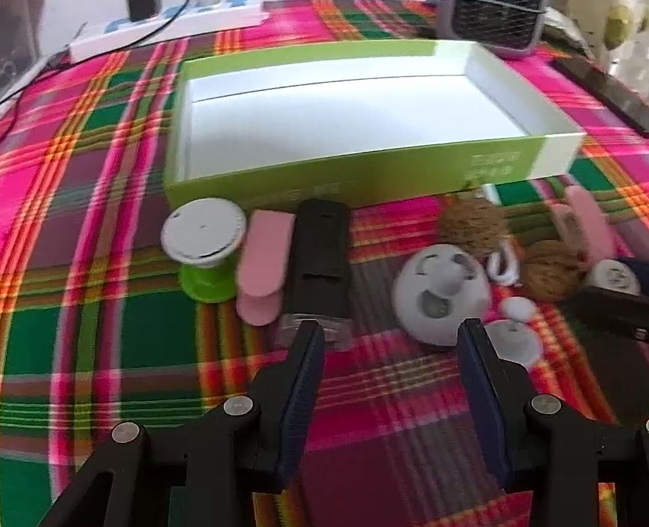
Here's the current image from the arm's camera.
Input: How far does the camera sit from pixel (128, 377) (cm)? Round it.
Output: 14 cm.
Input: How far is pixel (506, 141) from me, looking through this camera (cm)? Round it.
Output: 18 cm.
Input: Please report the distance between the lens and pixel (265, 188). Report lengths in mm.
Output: 172 mm.
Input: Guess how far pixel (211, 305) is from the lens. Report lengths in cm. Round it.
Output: 17 cm.
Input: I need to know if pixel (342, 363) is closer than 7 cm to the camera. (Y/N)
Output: N.
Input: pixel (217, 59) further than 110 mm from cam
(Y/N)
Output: Y.
